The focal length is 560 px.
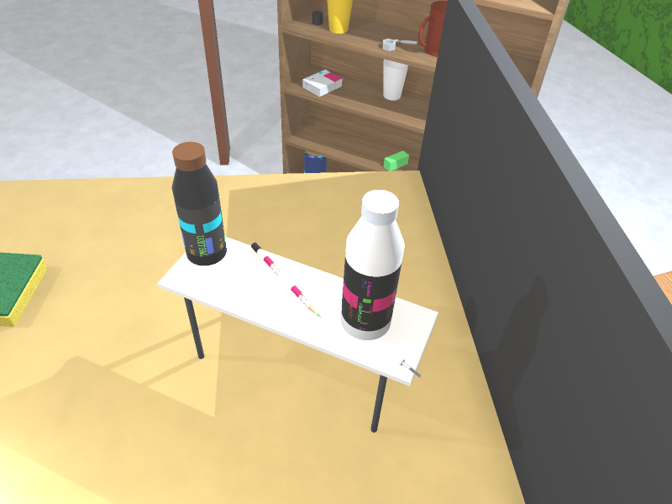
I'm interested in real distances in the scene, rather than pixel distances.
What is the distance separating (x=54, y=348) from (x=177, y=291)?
8.63 inches

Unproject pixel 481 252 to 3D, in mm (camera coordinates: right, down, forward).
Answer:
(176, 1, 675)

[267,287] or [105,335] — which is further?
[105,335]

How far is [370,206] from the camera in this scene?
1.480 feet

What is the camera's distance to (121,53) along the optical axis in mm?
2544

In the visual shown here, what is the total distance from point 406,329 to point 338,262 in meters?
0.261

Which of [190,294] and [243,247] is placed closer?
[190,294]

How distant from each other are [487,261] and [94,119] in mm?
1943

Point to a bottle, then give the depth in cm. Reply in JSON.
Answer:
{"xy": [197, 205], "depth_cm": 55.0}

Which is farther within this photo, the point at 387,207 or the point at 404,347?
the point at 404,347

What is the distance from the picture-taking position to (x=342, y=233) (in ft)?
2.784

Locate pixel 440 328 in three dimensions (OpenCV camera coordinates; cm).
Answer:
(13.7, 10.0, 72.9)

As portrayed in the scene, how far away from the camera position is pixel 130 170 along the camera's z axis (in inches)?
76.80

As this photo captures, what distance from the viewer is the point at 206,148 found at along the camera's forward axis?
81.03 inches

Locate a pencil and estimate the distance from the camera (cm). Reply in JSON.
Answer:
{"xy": [285, 278], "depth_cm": 59.3}

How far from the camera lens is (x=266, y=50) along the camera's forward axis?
2.617m

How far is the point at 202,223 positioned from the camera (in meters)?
0.568

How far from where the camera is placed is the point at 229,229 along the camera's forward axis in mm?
844

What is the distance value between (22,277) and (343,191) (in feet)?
1.578
